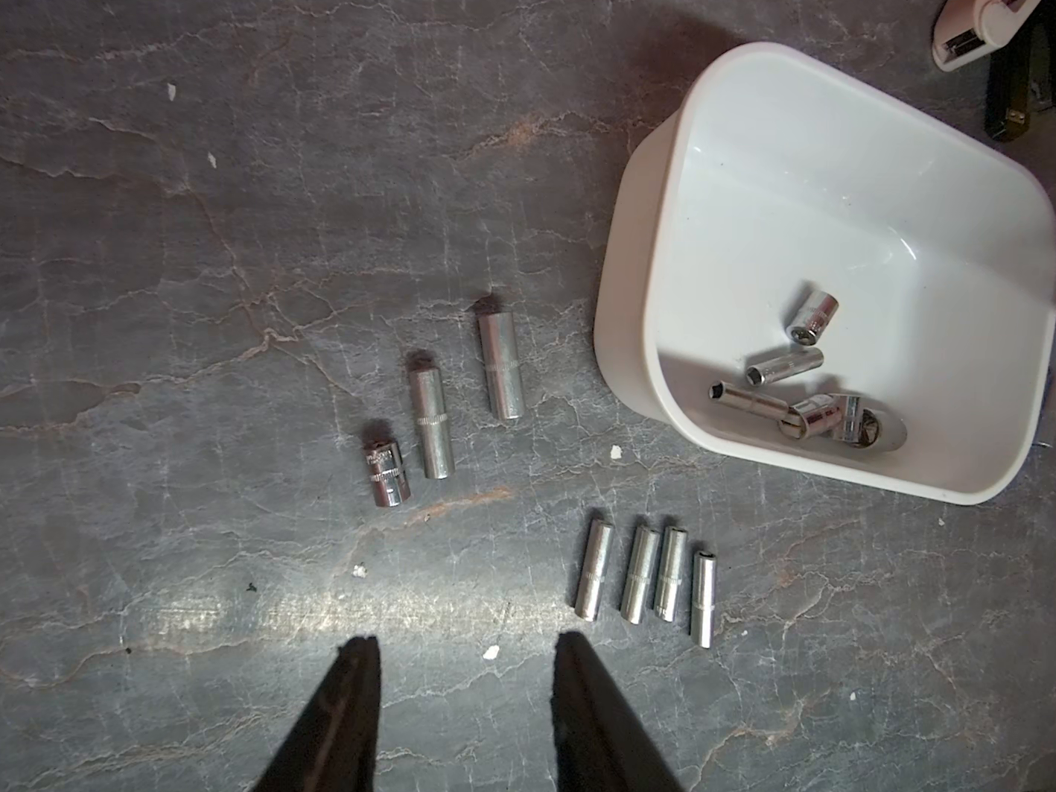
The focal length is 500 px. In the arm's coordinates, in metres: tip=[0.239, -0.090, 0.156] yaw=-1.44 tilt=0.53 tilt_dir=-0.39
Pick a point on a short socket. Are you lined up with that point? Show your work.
Short socket: at (815, 314)
Going straight down, the gripper lands at: (382, 490)
Error right in the image ≈ 0.251 m
Error up in the image ≈ 0.079 m
Image right, in the arm's axes = (cos(yaw), sin(yaw)) = (cos(-1.44), sin(-1.44)) = (0.130, -0.991)
Image up, in the arm's axes = (-sin(yaw), cos(yaw)) = (0.991, 0.130)
Move = error right × image right + error up × image up = 0.251 × (0.130, -0.991) + 0.079 × (0.991, 0.130) = (0.111, -0.238) m
Goal = tip + move = (0.239, -0.090) + (0.111, -0.238) = (0.350, -0.328) m
Distance to move = √(0.111² + (-0.238)²) = 0.263 m
Lined up (within 0.02 m)? 0.263 ≥ 0.02, so no
